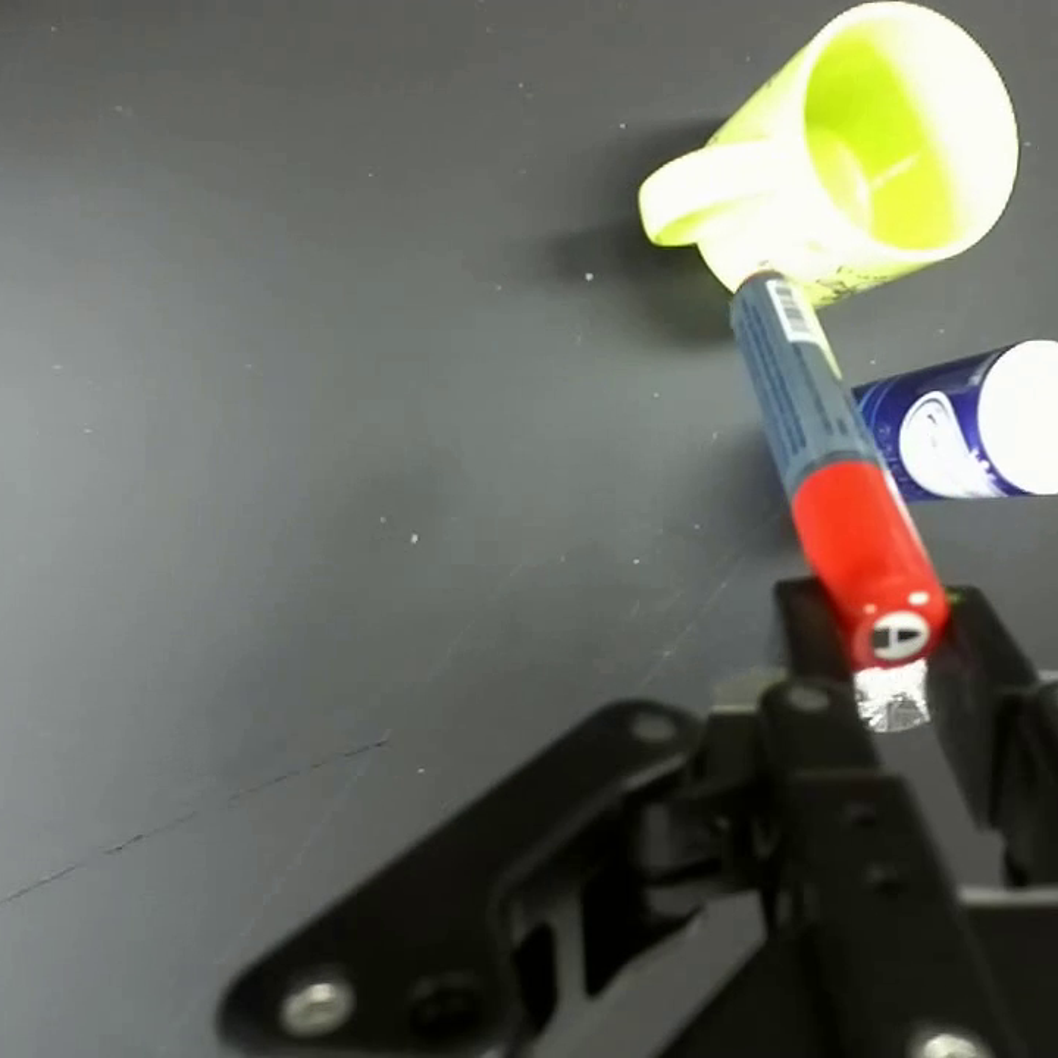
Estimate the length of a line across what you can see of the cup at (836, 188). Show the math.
Real size ≈ 12.8 cm
Edge pixels: (724, 285), (987, 59)
Size in pixels = √((987 - 724)² + (285 - 59)²) = 347 px
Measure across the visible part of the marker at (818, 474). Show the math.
Real size ≈ 1.8 cm
Edge pixels: (784, 490), (877, 449)
Size in pixels = √((877 - 784)² + (490 - 449)²) = 102 px
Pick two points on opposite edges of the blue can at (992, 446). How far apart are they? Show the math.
Real size ≈ 5.0 cm
Edge pixels: (970, 357), (1005, 495)
Size in pixels = √((1005 - 970)² + (495 - 357)²) = 142 px
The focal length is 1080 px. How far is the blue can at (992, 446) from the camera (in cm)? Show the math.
Distance from the camera = focal length × real size / size in pixels = 1080 × 5.0 / 142 = 38.0 cm
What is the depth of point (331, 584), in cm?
38.1
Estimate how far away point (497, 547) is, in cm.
40.3
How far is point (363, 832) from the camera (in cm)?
38.5
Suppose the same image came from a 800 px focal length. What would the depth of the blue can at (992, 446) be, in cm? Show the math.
Distance from the camera = focal length × real size / size in pixels = 800 × 5.0 / 142 = 28.2 cm
